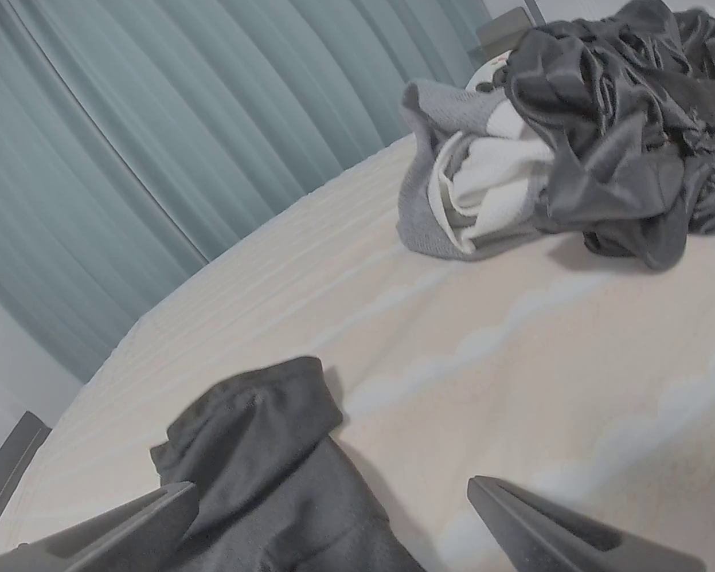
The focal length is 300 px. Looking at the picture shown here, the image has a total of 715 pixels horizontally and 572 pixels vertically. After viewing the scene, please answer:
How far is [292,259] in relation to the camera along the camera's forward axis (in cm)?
42.4

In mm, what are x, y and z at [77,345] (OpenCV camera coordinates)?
(-1944, 338, 1494)

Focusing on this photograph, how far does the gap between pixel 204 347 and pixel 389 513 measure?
1.048 ft

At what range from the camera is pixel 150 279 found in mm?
1382

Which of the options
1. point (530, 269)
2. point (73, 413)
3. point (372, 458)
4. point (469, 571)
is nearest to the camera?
point (469, 571)

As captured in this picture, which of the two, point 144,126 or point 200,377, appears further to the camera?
point 144,126

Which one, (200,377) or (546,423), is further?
(200,377)

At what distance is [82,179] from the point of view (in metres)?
1.099

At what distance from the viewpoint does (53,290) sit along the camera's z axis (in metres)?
1.287

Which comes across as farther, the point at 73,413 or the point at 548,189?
the point at 73,413

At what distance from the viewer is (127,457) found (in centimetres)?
21.1

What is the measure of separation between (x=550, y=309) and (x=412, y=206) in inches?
5.06

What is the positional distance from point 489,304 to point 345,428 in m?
0.099

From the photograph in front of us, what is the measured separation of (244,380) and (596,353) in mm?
168

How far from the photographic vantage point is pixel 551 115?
13.2cm

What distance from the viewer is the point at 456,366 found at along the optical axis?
13.2 cm

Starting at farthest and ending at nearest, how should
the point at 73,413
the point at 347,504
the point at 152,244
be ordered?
the point at 152,244 → the point at 73,413 → the point at 347,504

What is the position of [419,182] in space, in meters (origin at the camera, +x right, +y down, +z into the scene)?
(0.047, -0.078, 0.222)

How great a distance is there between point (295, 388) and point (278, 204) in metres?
1.291

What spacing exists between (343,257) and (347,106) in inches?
44.14

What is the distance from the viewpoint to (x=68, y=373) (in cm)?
158.6

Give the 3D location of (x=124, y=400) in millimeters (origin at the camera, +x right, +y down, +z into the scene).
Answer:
(-371, 171, 361)

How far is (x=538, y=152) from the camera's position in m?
0.143
